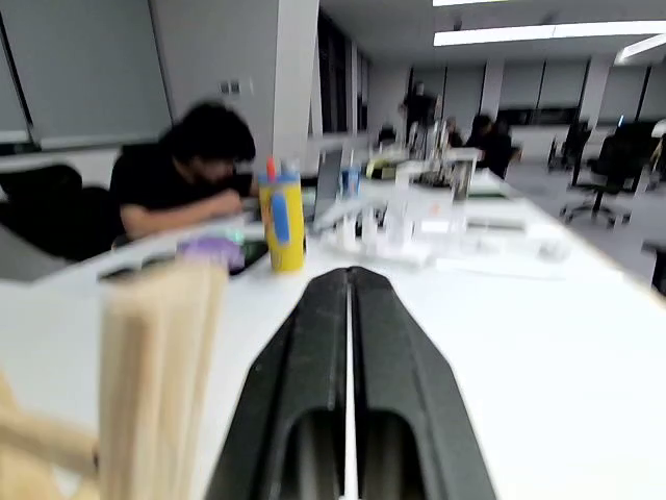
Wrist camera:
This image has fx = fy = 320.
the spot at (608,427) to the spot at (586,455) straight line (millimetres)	52
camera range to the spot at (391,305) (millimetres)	72
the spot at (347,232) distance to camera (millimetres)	744
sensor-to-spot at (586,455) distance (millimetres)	292
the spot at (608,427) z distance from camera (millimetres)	319
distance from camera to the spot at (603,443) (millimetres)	303
